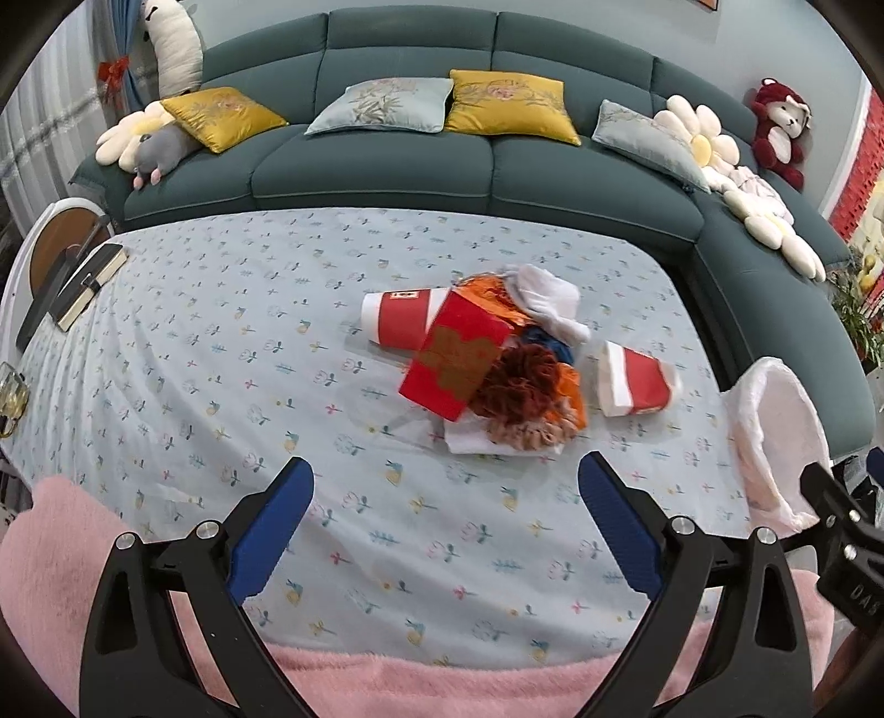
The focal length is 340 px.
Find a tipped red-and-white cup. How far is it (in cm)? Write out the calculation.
Position in the image: (401, 318)
Endpoints: (403, 290), (407, 353)
Size in pixels = √((407 − 403)² + (353 − 290)²) = 63 px
Actual size ≈ 6.4 cm
Distance from the camera = focal length × actual size / size in pixels = 340 × 6.4 / 63 = 34.5 cm
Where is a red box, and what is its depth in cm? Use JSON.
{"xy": [453, 365], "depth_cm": 25.8}
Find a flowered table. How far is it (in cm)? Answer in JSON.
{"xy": [232, 354], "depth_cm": 33.1}
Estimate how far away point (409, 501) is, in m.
0.258
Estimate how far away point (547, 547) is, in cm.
23.8
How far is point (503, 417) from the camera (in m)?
0.252
